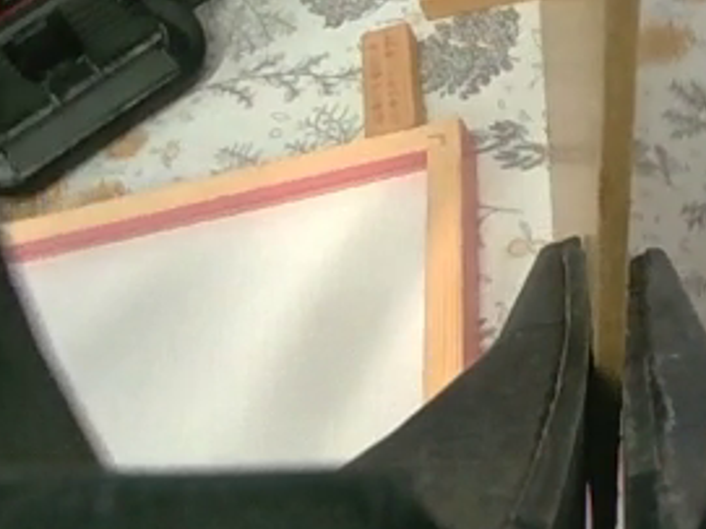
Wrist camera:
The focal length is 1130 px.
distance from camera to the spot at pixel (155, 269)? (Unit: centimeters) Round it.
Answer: 54cm
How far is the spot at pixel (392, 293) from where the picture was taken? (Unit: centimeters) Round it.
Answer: 47cm
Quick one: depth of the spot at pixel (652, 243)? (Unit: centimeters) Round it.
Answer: 43cm
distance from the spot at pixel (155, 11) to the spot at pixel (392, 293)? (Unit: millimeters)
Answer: 227mm
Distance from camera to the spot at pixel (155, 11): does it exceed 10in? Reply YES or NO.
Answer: YES
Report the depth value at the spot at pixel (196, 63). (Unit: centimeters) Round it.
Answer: 60cm
